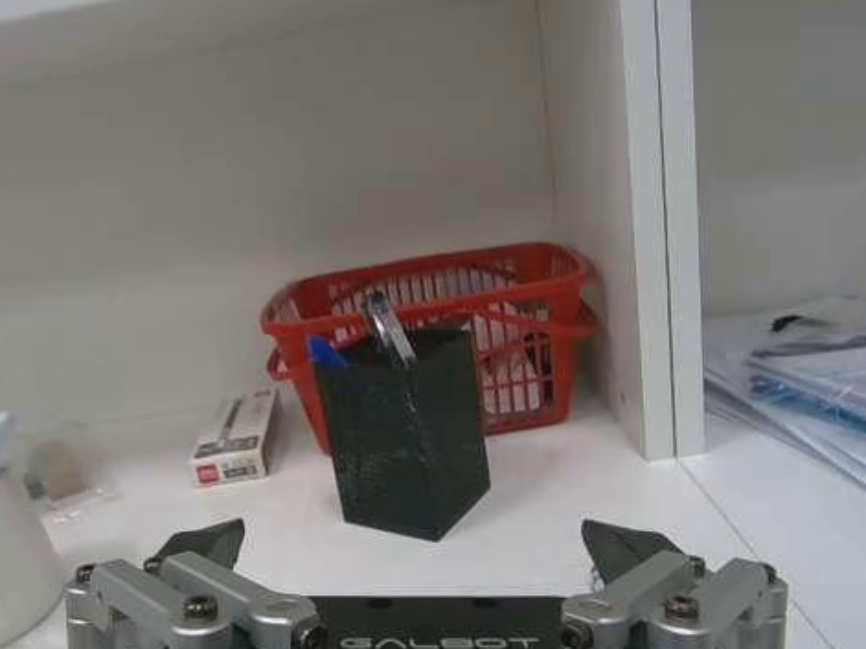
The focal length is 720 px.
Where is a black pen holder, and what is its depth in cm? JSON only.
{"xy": [399, 429], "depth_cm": 41.0}
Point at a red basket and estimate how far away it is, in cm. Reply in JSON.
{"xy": [508, 318], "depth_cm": 49.6}
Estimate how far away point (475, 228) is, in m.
0.664
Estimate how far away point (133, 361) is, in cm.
71.4
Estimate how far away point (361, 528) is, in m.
0.455
